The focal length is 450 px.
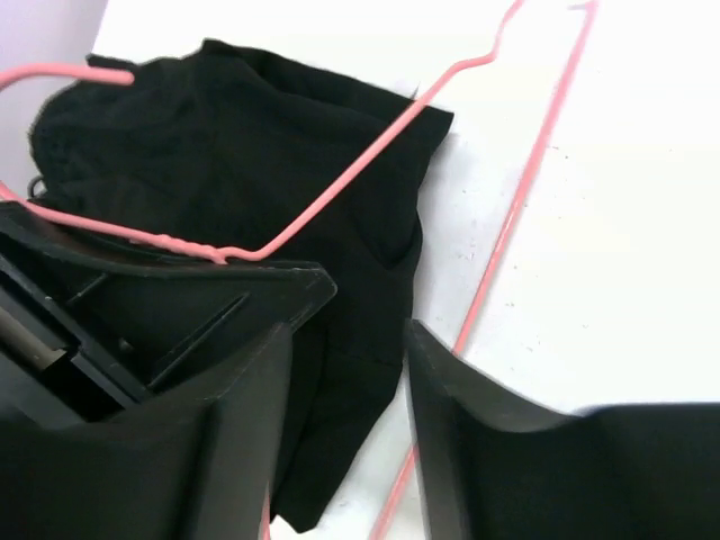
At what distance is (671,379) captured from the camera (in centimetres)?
18.9

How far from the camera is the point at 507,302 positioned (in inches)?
9.16

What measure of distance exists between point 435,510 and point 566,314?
153 millimetres

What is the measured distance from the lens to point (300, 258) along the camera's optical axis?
23.9cm

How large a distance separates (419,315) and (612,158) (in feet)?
0.421

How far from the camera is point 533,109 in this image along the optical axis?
24.3 cm

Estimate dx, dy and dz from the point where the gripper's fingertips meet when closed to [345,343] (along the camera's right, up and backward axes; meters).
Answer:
(-0.004, -0.019, -0.091)

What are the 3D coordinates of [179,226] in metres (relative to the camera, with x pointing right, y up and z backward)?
(-0.124, 0.031, -0.300)

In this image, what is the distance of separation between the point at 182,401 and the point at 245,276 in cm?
9.2

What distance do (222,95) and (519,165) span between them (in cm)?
17.3

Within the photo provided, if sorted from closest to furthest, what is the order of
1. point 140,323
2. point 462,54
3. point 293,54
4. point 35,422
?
point 35,422, point 140,323, point 462,54, point 293,54

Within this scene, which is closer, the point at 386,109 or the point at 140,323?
the point at 140,323

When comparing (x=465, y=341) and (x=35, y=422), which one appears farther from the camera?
(x=465, y=341)

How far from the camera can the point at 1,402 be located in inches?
5.19

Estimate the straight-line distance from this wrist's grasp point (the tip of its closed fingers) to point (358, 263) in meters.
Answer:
0.080

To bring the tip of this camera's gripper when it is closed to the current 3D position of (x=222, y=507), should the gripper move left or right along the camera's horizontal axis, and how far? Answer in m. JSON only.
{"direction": "left", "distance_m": 0.020}

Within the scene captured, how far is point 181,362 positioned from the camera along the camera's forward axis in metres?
0.165

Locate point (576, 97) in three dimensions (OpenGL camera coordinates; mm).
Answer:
(113, 92, -232)

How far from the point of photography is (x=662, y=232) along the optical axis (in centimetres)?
20.1

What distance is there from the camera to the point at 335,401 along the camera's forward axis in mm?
244

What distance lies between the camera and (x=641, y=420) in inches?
1.29

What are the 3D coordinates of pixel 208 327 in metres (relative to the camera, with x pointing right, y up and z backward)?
(-0.058, -0.021, -0.167)

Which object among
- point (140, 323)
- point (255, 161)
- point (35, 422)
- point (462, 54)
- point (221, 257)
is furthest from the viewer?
point (462, 54)

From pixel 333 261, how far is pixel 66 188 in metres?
0.294

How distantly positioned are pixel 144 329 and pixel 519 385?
17.3 centimetres

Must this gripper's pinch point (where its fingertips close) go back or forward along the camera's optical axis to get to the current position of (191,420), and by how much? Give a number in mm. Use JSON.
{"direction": "back", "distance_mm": 79}

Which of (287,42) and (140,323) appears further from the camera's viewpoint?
(287,42)
